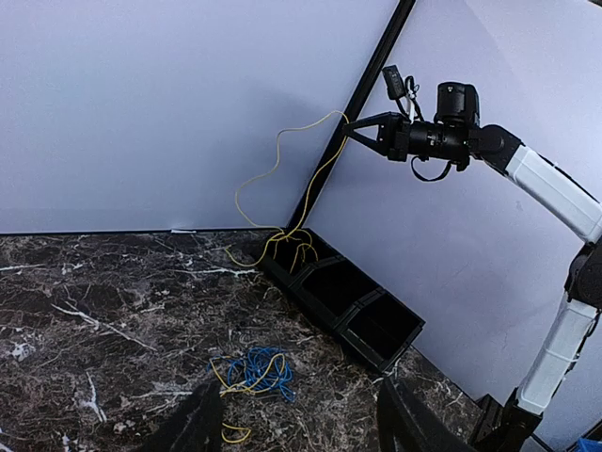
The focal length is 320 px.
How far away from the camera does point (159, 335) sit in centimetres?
42.4

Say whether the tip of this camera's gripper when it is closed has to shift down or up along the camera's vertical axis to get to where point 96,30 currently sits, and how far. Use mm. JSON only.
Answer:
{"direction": "up", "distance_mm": 356}

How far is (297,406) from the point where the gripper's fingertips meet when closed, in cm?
38.6

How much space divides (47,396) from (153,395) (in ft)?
0.441

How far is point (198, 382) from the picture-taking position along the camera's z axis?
15.19 inches

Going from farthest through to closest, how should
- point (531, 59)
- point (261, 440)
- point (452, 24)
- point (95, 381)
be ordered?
point (452, 24)
point (531, 59)
point (261, 440)
point (95, 381)

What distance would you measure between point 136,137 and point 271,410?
50.5 cm

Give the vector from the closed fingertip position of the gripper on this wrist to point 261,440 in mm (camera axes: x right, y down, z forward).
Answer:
(-43, 214, 254)

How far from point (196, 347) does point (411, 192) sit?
1.971ft

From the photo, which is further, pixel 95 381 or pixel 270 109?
pixel 270 109

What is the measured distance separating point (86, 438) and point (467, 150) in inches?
24.69

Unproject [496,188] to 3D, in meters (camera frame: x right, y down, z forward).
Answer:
(0.451, -0.086, 0.617)

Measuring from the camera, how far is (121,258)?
0.521 metres

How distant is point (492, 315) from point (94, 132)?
0.887 m

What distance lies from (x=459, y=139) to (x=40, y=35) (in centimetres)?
65.3

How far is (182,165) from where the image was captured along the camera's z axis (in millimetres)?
630

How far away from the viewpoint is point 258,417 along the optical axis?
1.232 ft

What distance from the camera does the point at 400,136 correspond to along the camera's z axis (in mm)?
438

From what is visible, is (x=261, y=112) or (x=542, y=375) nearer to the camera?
(x=542, y=375)

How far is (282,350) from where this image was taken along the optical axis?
20.00 inches

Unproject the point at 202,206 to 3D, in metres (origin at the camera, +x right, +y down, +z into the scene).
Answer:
(-0.211, -0.048, 0.731)

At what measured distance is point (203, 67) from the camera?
53.2 cm

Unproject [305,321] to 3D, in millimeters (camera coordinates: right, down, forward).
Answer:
(23, 180, 602)

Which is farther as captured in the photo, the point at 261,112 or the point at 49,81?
the point at 261,112

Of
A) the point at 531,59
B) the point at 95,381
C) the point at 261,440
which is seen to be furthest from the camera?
the point at 531,59

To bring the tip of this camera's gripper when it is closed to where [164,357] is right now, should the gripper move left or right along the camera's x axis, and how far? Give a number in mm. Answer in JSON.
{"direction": "left", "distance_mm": 180}

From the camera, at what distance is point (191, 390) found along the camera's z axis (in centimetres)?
37.0
